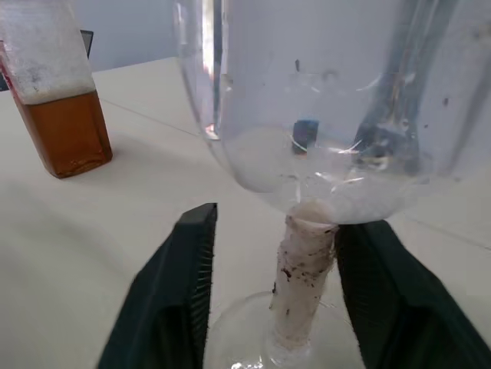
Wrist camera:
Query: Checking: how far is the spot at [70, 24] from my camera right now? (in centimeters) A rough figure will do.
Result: Close to 24cm.
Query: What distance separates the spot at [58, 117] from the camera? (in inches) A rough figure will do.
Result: It's about 10in away.
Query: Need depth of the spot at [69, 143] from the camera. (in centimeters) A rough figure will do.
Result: Its depth is about 26cm.
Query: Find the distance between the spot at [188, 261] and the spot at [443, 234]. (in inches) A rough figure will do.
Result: 7in or so.
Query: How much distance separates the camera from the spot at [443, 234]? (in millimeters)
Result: Approximately 186mm.
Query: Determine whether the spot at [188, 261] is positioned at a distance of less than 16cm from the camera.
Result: yes
